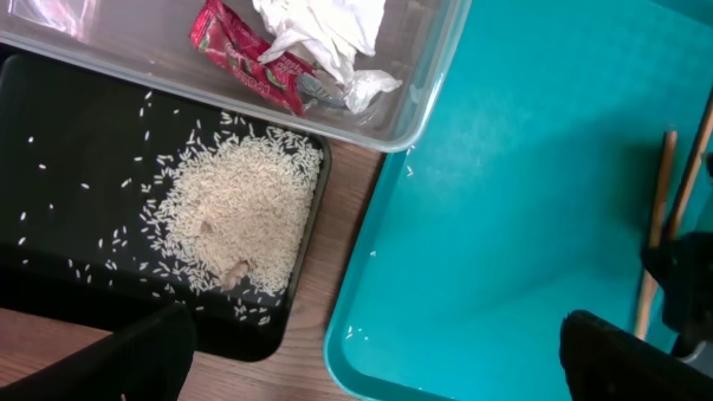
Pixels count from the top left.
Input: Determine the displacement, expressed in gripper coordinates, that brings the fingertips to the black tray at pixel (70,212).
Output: 249 millimeters to the left, then 79 millimeters down, then 194 millimeters forward
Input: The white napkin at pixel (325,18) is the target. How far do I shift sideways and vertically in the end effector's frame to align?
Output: 37 millimeters to the left, then 62 millimeters up
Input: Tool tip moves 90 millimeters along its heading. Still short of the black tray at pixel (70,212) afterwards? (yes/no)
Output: yes
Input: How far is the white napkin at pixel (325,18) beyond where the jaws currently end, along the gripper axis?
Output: ~211 millimeters
